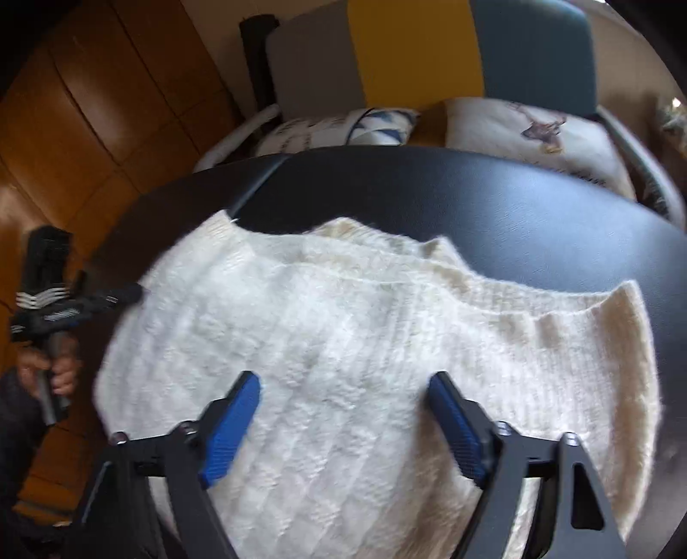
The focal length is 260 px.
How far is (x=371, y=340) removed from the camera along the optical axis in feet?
0.49

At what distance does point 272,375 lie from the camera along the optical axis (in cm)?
14.6

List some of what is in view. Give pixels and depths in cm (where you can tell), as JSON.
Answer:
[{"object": "wooden floor", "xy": [86, 108]}, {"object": "cream knitted sweater", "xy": [352, 344], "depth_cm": 14.9}]

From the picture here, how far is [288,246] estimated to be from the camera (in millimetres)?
211

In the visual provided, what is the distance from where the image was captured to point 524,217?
0.639 feet

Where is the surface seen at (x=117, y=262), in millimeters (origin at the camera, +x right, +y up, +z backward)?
(-536, 94, -451)

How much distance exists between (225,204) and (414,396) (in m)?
0.39

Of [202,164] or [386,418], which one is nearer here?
[386,418]

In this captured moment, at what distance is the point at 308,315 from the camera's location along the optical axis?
0.545ft

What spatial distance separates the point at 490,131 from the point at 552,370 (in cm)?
57.9

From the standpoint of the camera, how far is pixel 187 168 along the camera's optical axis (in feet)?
3.38

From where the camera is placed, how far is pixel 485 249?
189mm

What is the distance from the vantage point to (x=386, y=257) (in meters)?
0.18

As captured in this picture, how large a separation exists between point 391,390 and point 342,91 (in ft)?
3.06

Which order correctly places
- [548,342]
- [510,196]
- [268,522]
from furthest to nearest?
1. [510,196]
2. [548,342]
3. [268,522]

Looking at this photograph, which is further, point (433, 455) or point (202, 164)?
point (202, 164)

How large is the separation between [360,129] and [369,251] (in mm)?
554

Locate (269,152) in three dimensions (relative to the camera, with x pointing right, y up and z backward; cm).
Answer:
(-21.7, 44.7, -67.7)
